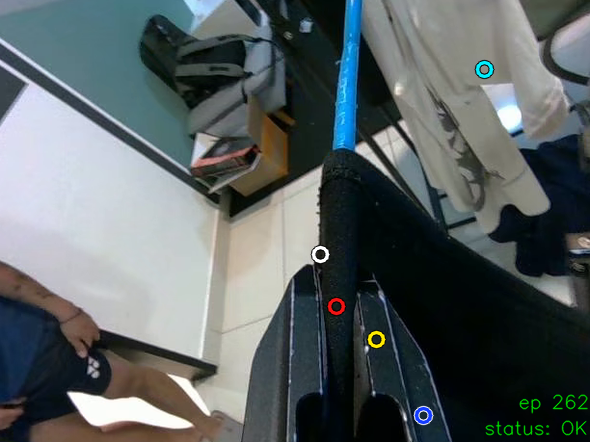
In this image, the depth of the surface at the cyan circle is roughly 60 cm.
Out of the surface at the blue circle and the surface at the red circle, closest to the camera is the surface at the blue circle.
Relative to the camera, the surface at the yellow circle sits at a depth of 7 cm.
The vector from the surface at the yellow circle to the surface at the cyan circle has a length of 65 cm.
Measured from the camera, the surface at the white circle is 9 cm away.
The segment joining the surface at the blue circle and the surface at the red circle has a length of 3 cm.
